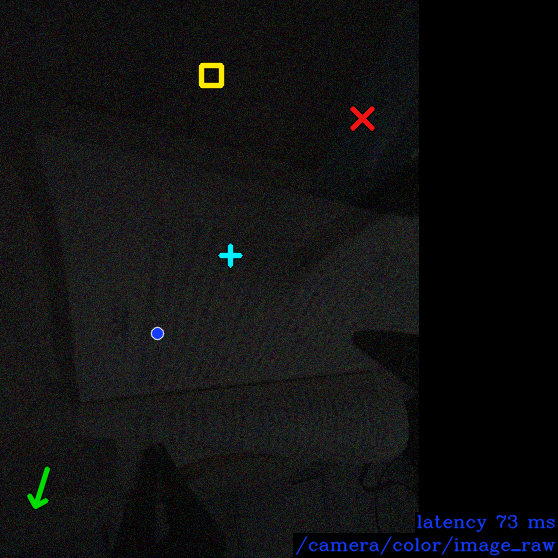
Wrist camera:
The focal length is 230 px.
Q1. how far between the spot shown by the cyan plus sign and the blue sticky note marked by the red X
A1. ~7 cm

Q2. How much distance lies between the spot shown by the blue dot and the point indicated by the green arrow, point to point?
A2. ~30 cm

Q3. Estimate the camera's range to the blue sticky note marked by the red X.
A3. ~8 cm

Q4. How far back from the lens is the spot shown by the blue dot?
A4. ~11 cm

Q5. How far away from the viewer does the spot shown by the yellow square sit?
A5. ~7 cm

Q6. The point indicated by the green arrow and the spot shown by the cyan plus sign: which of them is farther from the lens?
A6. the point indicated by the green arrow

